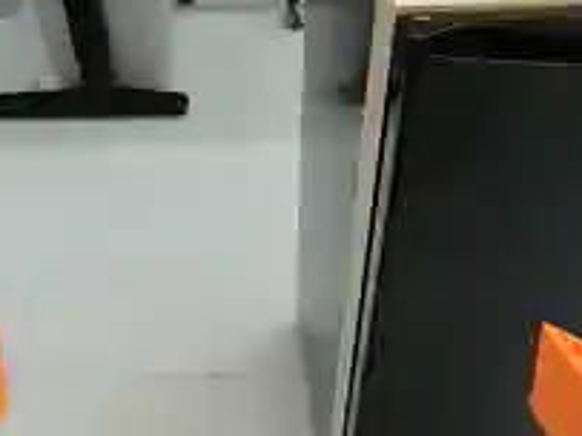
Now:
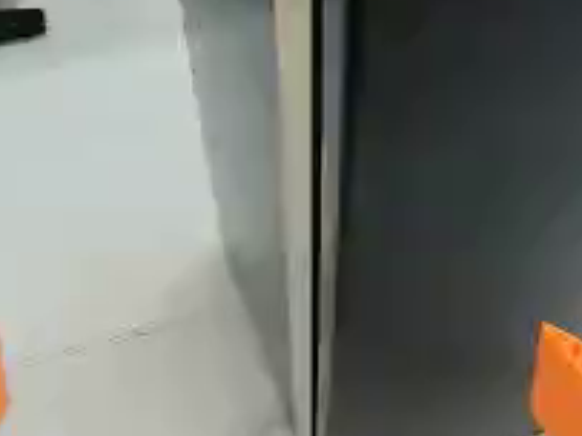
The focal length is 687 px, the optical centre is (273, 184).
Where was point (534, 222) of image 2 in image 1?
[533, 326]
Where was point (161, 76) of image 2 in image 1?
[276, 167]
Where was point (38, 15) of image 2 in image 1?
[183, 99]
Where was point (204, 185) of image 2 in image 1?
[293, 265]
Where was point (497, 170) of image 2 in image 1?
[501, 277]
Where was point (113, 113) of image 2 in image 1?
[229, 190]
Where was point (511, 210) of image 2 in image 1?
[513, 311]
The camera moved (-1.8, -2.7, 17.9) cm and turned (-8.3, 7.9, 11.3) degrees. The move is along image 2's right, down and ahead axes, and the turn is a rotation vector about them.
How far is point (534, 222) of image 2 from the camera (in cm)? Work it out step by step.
Same point in image 1: (533, 326)
Lens distortion: small
Without the rotation = (533, 326) rotated by (8.3, -7.9, -11.3) degrees = (439, 180)
Shift in x = 439 - 534 = -95 px
Pixels from centre = 439 - 273 = 166 px
Depth = (focal length * move right - pixels from centre * move ahead) / shift = (687 * (-1.8) - 166 * 17.9) / (-95) = (-1236.6 - 2971.4) / (-95) = -4208 / (-95) = 44.3 cm
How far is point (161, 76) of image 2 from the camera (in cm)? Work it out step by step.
Same point in image 1: (276, 167)
Lens distortion: small
Without the rotation = (276, 167) rotated by (8.3, -7.9, -11.3) degrees = (167, 75)
Shift in x = 167 - 161 = 6 px, too small to triangulate
Depth: about 128.9 cm
